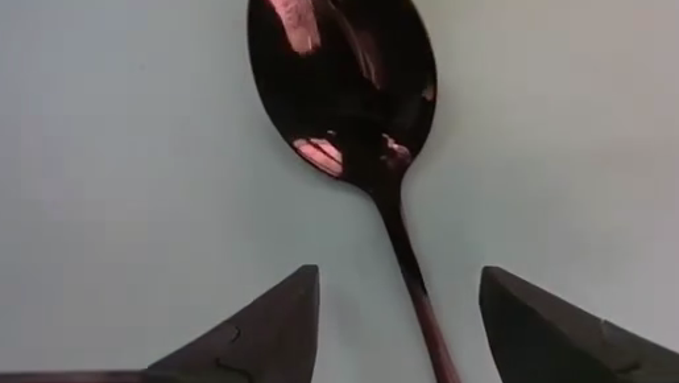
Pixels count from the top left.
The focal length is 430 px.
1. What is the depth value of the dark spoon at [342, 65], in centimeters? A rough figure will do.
10
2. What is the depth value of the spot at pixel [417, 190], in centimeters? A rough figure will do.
11
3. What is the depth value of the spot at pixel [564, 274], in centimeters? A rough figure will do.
11
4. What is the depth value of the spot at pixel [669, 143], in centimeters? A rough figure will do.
10
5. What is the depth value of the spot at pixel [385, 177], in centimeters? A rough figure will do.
11
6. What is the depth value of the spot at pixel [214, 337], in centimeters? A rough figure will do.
7
